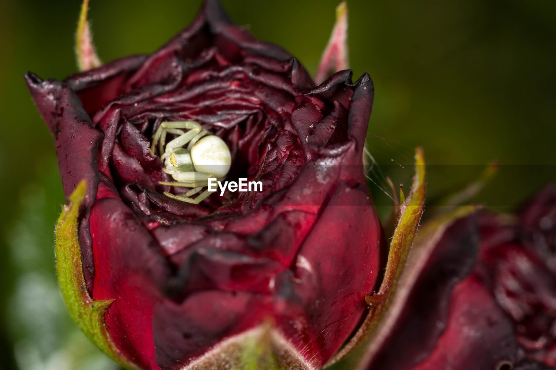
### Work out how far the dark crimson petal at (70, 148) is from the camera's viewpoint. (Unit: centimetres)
8.3

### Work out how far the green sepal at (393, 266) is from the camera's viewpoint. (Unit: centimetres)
8.5

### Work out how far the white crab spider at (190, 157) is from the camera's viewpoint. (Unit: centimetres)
8.9

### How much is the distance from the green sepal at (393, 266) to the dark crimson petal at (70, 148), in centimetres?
3.7

